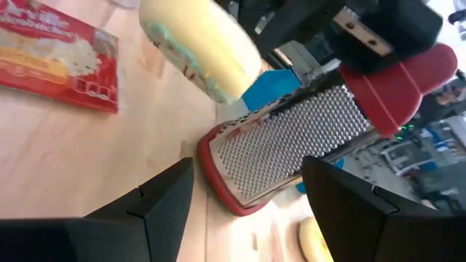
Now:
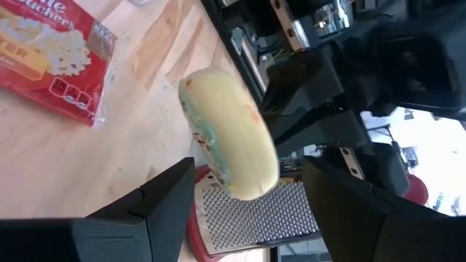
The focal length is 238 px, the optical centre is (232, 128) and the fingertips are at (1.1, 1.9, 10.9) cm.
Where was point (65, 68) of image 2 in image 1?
[81, 69]
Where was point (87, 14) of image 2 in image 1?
[87, 25]
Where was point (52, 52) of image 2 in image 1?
[68, 60]
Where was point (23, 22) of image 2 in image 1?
[38, 42]
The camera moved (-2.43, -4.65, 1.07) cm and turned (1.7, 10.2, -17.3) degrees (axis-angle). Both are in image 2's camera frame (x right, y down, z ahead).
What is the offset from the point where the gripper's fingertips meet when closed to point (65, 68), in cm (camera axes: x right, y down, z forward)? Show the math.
In image 1: (81, 69)
Lens distortion: small
Corrected for the turn = (81, 69) rotated by (-1.7, -10.2, 17.3) degrees = (44, 15)
Disparity in y = 15 - 68 = -53 px
Pixels from centre = 15 - 128 = -113 px
Depth = (focal length × move down - pixels from centre × move ahead) / disparity = (238 × (-4.65) - (-113) × 1.07) / (-53) = (-1106.7 - (-120.91)) / (-53) = -985.79 / (-53) = 18.6 cm
Right of the camera ≈ -13.2 cm
Down from the camera ≈ -4.8 cm
From the fingertips = (right, down, depth) - fingertips = (-13.2, -4.8, 18.6) - (1.1, 1.9, 10.9) = (-14.3, -6.7, 7.7) cm
If I closed now, would that point be between the fingertips? no
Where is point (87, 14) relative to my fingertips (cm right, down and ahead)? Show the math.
In image 1: (87, 25)
Lens distortion: small
Corrected for the turn = (87, 25) rotated by (-1.7, -10.2, 17.3) degrees = (68, -28)
Disparity in y = -28 - 14 = -42 px
Pixels from centre = -28 - 128 = -156 px
Depth = (focal length × move down - pixels from centre × move ahead) / disparity = (238 × (-4.65) - (-156) × 1.07) / (-42) = (-1106.7 - (-166.92)) / (-42) = -939.78 / (-42) = 22.4 cm
Right of the camera ≈ -13.8 cm
Down from the camera ≈ -10.9 cm
From the fingertips = (right, down, depth) - fingertips = (-13.8, -10.9, 22.4) - (1.1, 1.9, 10.9) = (-14.9, -12.8, 11.5) cm
If I closed now, would that point be between the fingertips? no
